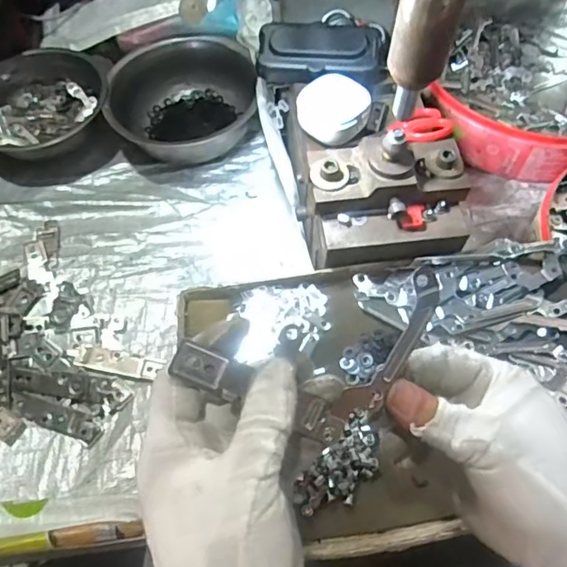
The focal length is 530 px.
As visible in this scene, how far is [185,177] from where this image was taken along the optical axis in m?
0.56

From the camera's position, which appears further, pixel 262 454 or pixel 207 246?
pixel 207 246

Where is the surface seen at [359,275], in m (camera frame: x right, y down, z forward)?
(0.060, -0.006, 0.421)

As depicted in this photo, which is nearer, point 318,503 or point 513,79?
point 318,503

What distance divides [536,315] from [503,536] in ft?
0.65

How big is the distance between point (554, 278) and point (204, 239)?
12.13 inches

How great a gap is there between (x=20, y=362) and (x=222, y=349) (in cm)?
27.4

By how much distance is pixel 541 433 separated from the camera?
247 mm

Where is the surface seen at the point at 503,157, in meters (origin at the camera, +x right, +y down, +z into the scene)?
(0.222, -0.127, 0.539)

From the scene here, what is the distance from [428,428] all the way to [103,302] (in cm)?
33.8

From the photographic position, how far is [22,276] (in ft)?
1.60

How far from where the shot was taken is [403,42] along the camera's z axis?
301 millimetres

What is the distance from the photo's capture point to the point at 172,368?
0.25 meters

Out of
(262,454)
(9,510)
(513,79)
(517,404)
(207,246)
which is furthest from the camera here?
(513,79)

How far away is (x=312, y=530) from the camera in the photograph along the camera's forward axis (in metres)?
0.33

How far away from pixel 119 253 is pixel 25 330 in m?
0.11

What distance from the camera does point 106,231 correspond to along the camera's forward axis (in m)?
0.52

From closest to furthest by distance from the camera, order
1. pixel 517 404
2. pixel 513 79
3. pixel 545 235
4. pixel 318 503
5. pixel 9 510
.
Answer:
pixel 517 404 < pixel 318 503 < pixel 9 510 < pixel 545 235 < pixel 513 79

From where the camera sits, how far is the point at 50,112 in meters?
0.57

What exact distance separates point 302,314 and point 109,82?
1.097 feet

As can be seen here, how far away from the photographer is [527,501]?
23.6 centimetres

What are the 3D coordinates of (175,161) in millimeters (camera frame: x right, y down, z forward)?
(-111, -126, 552)
